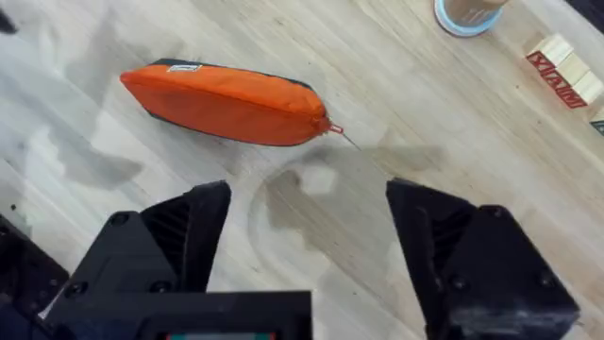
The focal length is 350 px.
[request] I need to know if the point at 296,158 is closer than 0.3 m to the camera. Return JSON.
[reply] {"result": false}
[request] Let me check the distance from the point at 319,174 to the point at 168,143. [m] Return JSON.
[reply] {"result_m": 0.203}
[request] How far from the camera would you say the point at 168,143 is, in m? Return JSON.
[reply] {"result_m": 0.455}
